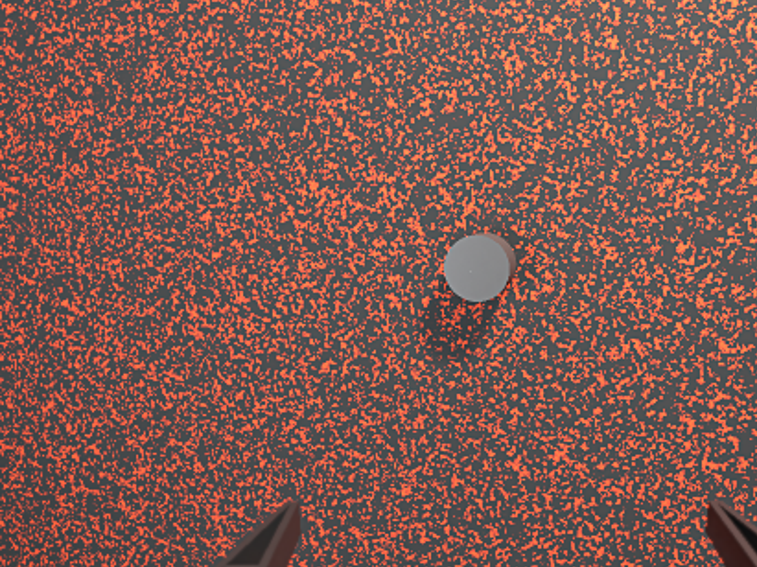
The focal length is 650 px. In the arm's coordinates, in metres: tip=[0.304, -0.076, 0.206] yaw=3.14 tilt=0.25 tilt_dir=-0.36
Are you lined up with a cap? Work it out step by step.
Cap: at (479, 266)
Spot straight below the gripper: (576, 310)
Error right in the picture ≈ -0.061 m
Error up in the picture ≈ 0.032 m
Picture right, in the arm's axes = (cos(yaw), sin(yaw)) = (cos(3.14), sin(3.14)) = (-1.000, 0.002)
Picture up, in the arm's axes = (-sin(yaw), cos(yaw)) = (-0.002, -1.000)
Move = error right * picture right + error up * picture up = -0.061 * (-1.000, 0.002) + 0.032 * (-0.002, -1.000) = (0.061, -0.032) m
Goal = tip + move = (0.304, -0.076) + (0.061, -0.032) = (0.365, -0.108) m
Distance to move = sqrt(0.061^2 + (-0.032)^2) = 0.069 m
Lined up (within 0.02 m)? 0.069 >= 0.02, so no
